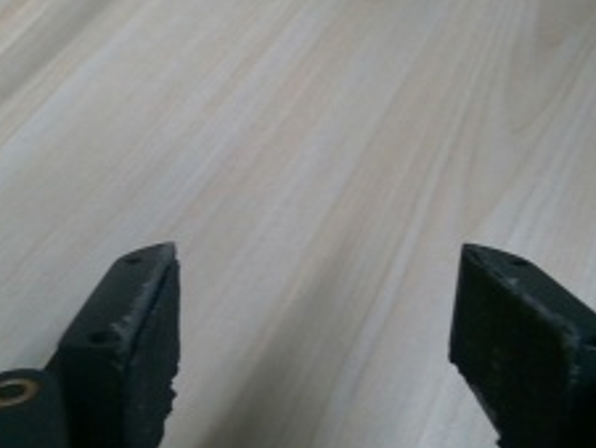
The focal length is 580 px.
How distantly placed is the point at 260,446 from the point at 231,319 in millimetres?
31

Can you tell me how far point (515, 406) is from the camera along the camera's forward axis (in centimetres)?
8.0

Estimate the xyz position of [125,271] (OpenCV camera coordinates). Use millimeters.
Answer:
(-27, 8, 89)

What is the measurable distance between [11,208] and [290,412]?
85mm

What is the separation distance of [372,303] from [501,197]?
5.5 cm

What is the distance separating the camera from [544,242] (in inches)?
6.68

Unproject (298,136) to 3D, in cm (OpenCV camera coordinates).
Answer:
(0.0, -2.5, 16.9)

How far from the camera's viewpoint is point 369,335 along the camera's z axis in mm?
146

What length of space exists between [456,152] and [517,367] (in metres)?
0.108

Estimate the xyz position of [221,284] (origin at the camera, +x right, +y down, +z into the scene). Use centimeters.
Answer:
(-1.9, 1.5, 14.3)

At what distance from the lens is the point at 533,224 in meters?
0.172

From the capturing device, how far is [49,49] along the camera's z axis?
164 mm

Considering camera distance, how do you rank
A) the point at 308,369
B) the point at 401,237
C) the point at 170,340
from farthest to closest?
1. the point at 401,237
2. the point at 308,369
3. the point at 170,340

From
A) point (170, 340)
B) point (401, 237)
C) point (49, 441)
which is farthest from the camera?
point (401, 237)

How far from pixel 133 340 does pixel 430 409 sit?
92mm

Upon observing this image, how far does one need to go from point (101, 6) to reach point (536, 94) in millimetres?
142

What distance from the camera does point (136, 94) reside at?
164mm

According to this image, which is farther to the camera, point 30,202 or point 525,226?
point 525,226

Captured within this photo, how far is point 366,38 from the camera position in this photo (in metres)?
0.192

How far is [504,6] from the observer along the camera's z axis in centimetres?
21.2

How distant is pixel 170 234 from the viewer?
14.7 cm

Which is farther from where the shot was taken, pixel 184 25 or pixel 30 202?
pixel 184 25

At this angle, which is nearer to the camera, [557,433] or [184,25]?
[557,433]
